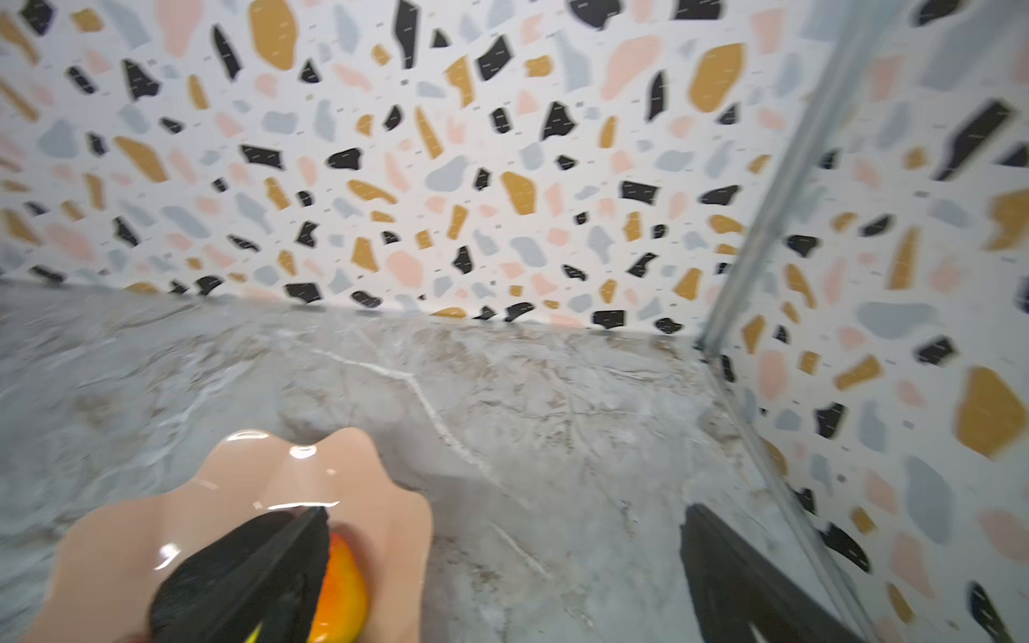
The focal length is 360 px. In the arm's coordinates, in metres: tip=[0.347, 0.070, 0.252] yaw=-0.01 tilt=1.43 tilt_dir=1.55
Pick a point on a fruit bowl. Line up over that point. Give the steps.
Fruit bowl: pixel (126, 545)
Going straight down, the gripper lands: below the image
Offset right in the image ≈ -0.252 m
Offset up in the image ≈ 0.074 m
Image right, in the arm's axes = (cos(yaw), sin(yaw)) = (cos(-0.01), sin(-0.01)) = (1.000, -0.010)
Image up, in the arm's axes = (-sin(yaw), cos(yaw)) = (0.010, 1.000)
Move = offset right × image right + offset up × image up = -0.252 × (1.000, -0.010) + 0.074 × (0.010, 1.000) = (-0.251, 0.077) m
Goal = tip + move = (0.347, 0.070) + (-0.251, 0.077) = (0.096, 0.147) m
Length of the move = √((-0.251)² + 0.077²) = 0.263 m
Lined up to begin with (within 0.02 m)? 0.263 ≥ 0.02, so no
